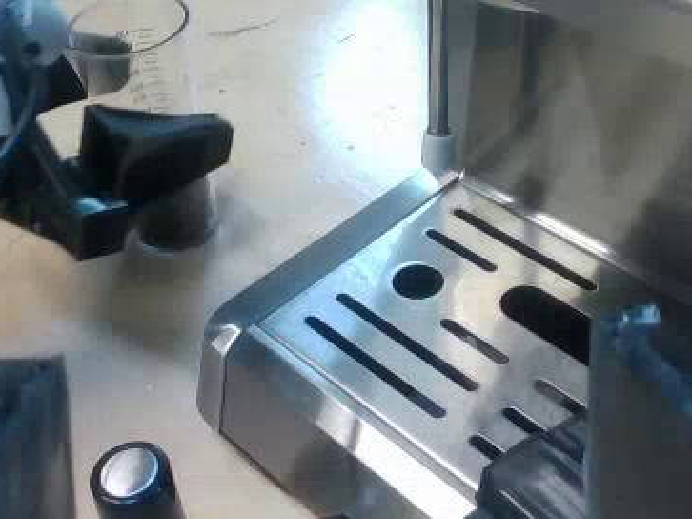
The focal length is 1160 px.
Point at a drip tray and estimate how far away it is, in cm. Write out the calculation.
Position in the image: (391, 361)
Opposite edges: (287, 487), (528, 221)
Span in the image = √((528 − 287)² + (487 − 221)²) = 359 px
True span ≈ 13.3 cm
Depth = focal length × true span / span in the image = 1160 × 13.3 / 359 = 43.0 cm
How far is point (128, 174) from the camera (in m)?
0.43
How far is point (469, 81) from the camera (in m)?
0.43
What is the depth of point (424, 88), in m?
0.62
